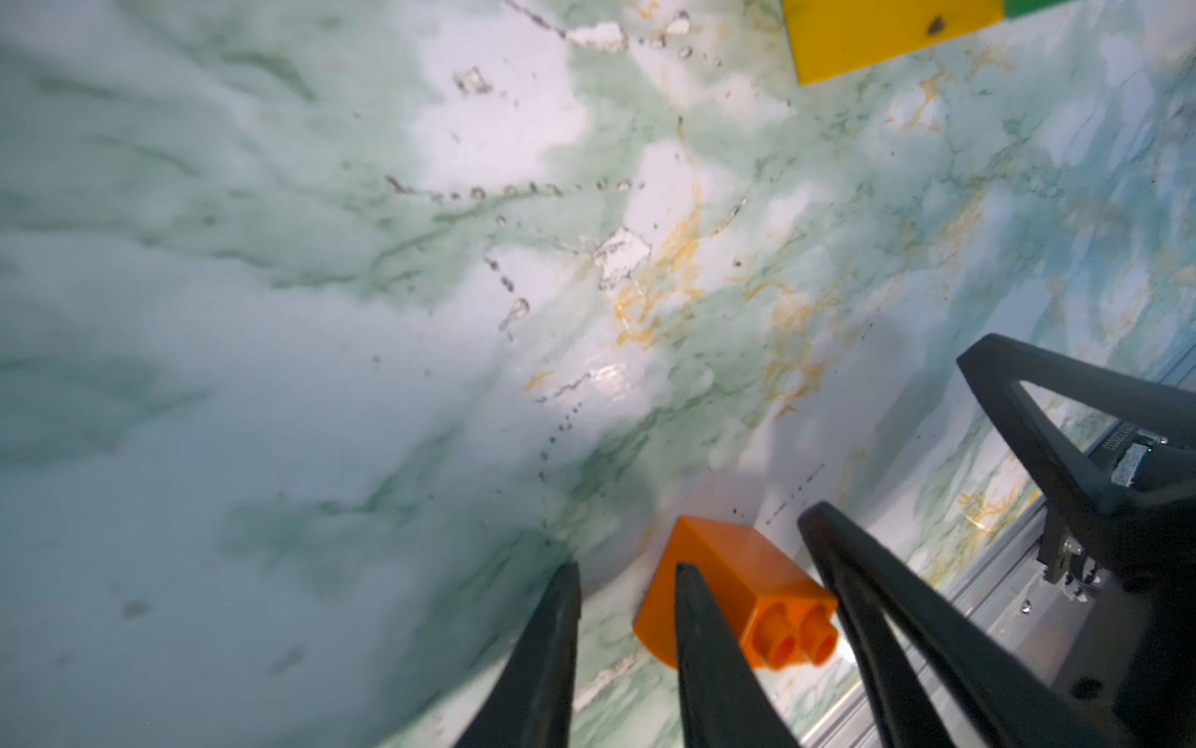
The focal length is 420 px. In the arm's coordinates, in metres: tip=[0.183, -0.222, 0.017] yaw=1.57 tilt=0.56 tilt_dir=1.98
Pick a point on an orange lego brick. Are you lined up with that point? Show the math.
Orange lego brick: at (724, 576)
Where the gripper would land: (599, 563)
Offset right in the picture ~ 0.023 m
Offset up in the picture ~ 0.002 m
Picture right, in the arm's axes = (cos(yaw), sin(yaw)) = (cos(1.57), sin(1.57)) = (0.001, 1.000)
Picture up, in the arm's axes = (-sin(yaw), cos(yaw)) = (-1.000, 0.001)
Move = offset right * picture right + offset up * picture up = 0.023 * (0.001, 1.000) + 0.002 * (-1.000, 0.001) = (-0.002, 0.023) m
Goal = tip + move = (0.183, -0.222) + (-0.002, 0.023) = (0.181, -0.199) m
Distance to move = sqrt((-0.002)**2 + 0.023**2) = 0.023 m
Lined up (within 0.02 m)? 0.023 >= 0.02, so no
